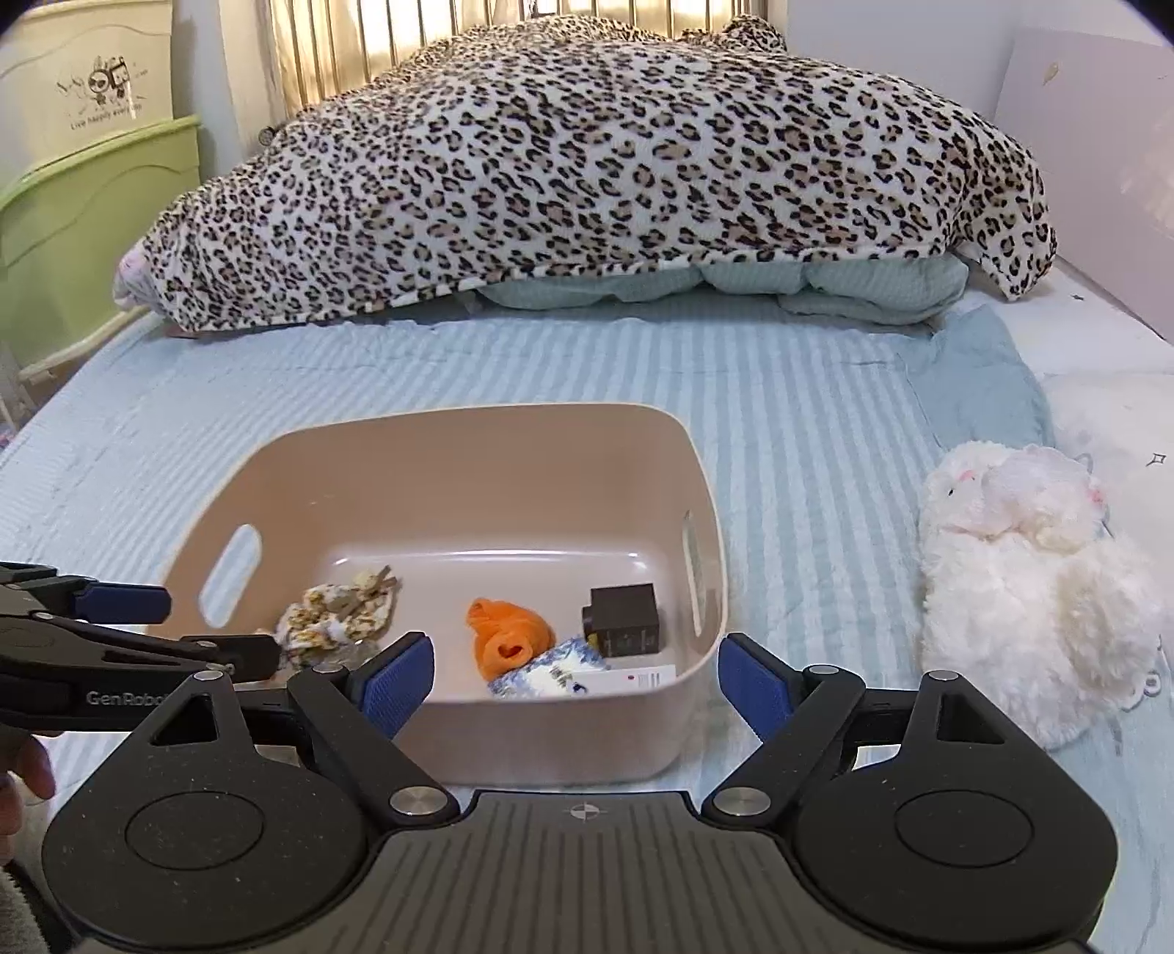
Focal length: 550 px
Q: If someone dragged the tan plastic bin near (x=485, y=441) to the white plush toy, would that drag bring the object closer to the camera or farther from it?
A: closer
Q: Compared with the white plush toy, is the dark cube near (x=624, y=621) on the right or the left in the picture?
A: left
Q: The tan plastic bin near (x=485, y=441) is the goal: which vertical direction on screen gets the floral scrunchie there?
A: up
Q: Relative position in the image: is the floral scrunchie right or left of the white plush toy?
A: left
Q: Along the camera's axes, how far is it from the floral scrunchie near (x=338, y=613) to the orange cloth near (x=507, y=635) in each of left/right, up/down and forward/back? (Unit: m)
A: right 0.117 metres, then down 0.005 metres, then back 0.023 metres
